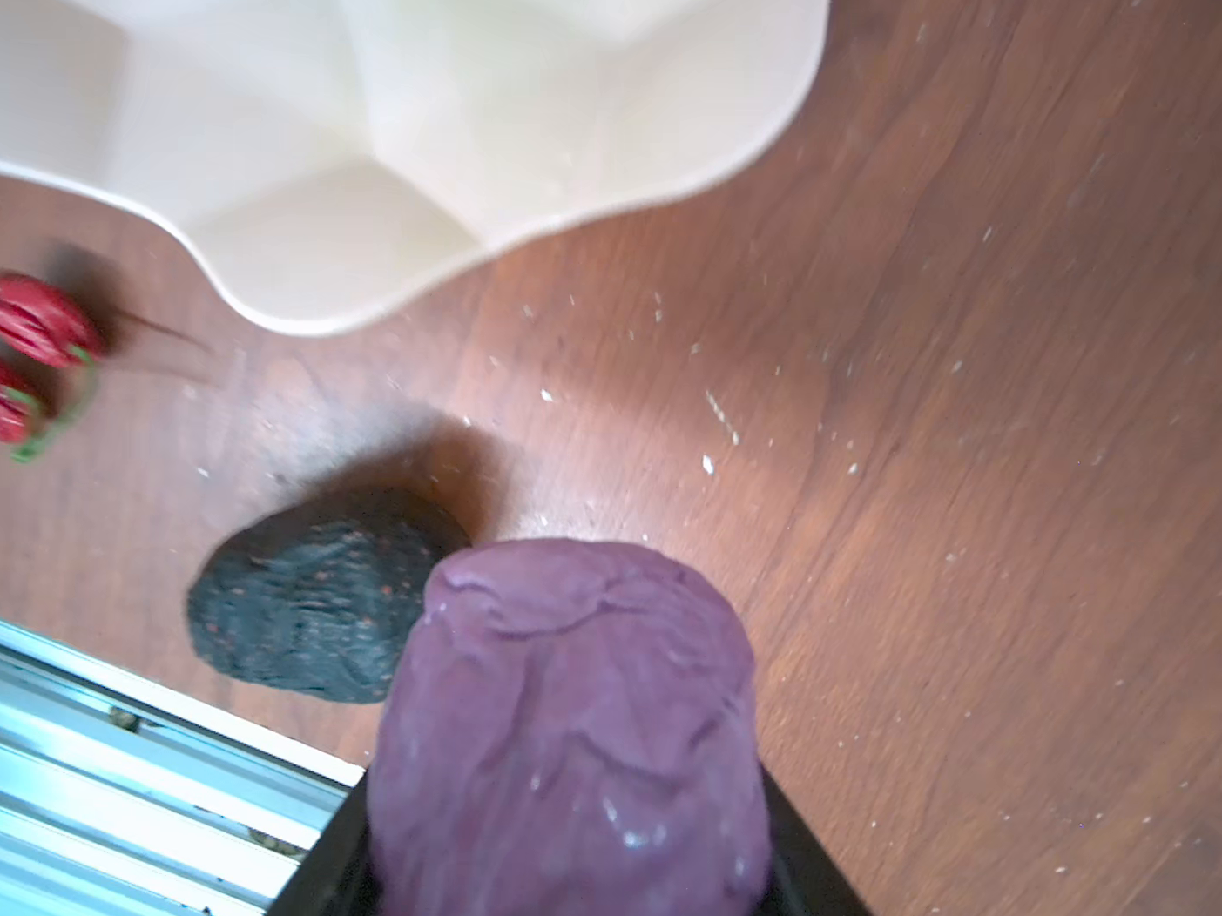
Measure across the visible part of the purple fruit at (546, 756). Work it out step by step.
Physical span ≈ 4.6 cm
Edge pixels: (373, 756), (759, 756)
Span in pixels = 759 − 373 = 386 px
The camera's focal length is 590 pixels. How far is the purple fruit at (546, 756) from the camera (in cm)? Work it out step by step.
Distance = focal length × physical span ÷ span in pixels = 590 × 4.6 ÷ 386 = 7.0 cm
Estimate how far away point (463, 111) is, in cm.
14.5
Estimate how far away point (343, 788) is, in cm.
23.2
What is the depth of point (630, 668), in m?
0.068
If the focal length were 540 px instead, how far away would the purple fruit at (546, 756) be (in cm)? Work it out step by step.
Distance = focal length × physical span ÷ span in pixels = 540 × 4.6 ÷ 386 = 6.4 cm
